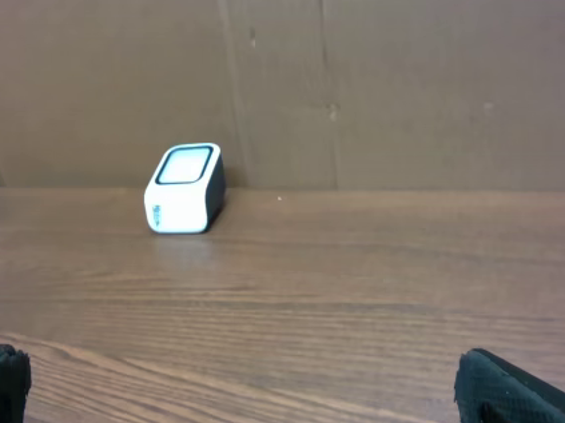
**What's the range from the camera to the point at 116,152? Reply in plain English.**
The camera is 78.8 cm from the point at 116,152.

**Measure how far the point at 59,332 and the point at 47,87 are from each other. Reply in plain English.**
Best guess: 55.8 cm.

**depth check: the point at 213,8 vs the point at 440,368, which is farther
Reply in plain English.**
The point at 213,8 lies farther out.

